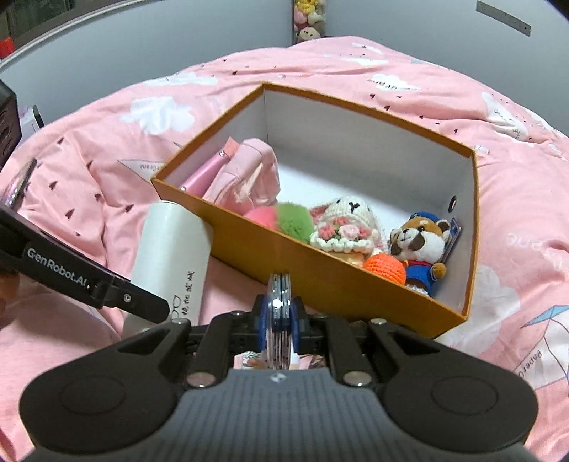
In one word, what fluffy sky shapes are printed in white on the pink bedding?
Clouds
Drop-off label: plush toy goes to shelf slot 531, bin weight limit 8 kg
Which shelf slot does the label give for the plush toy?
Shelf slot 531
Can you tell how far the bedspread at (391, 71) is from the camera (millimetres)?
around 620 millimeters
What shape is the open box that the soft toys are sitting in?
The open box is rectangular.
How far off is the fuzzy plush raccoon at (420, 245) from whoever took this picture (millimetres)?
around 245 millimeters
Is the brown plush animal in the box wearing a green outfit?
No, the brown plush animal's outfit is blue.
